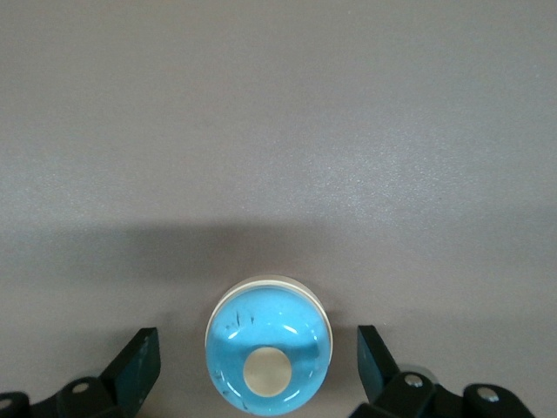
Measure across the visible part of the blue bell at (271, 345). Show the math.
Real size ≈ 5.7 cm
Opposite edges: (205, 345), (332, 345)
Size in the image = 332 - 205 = 127 px
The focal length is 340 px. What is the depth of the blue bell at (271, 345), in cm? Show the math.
Depth = focal length × real size / size in the image = 340 × 5.7 / 127 = 15.3 cm
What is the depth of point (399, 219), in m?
0.177
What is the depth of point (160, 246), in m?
0.180
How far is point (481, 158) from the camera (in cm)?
17.6
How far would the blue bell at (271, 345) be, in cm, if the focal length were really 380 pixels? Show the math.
Depth = focal length × real size / size in the image = 380 × 5.7 / 127 = 17.1 cm
